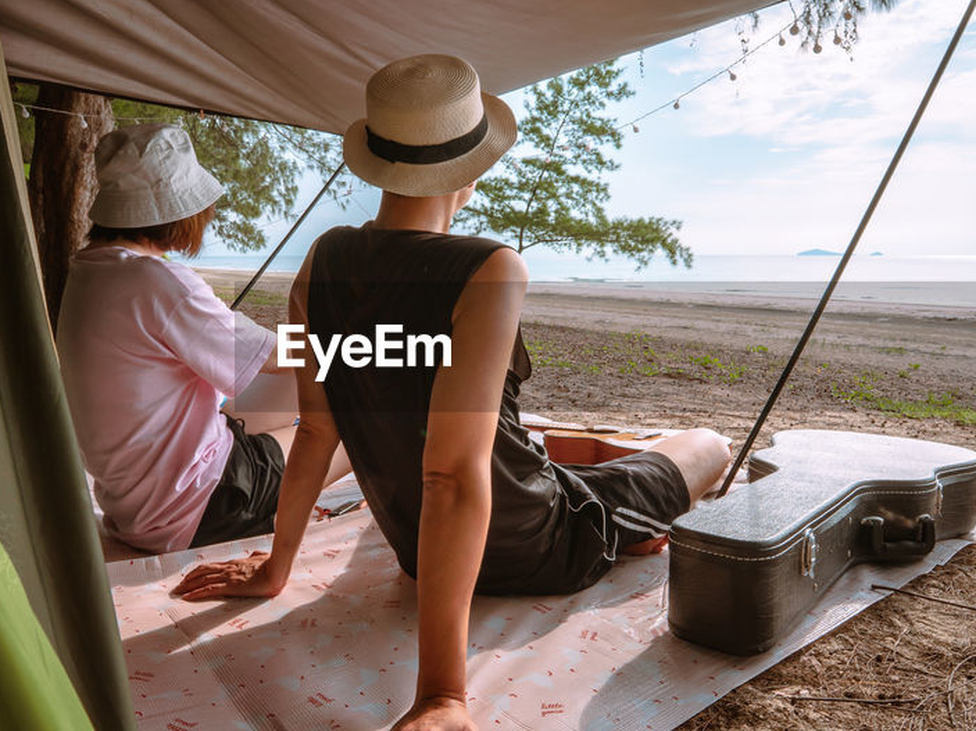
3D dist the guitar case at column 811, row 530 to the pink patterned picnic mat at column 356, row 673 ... 2.4 feet
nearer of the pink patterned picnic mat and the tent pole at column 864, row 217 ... The pink patterned picnic mat
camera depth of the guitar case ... 4.8 feet
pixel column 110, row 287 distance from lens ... 4.9 feet
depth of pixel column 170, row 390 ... 5.2 feet
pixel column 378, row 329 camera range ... 4.1 feet
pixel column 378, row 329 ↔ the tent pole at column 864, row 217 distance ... 3.3 feet
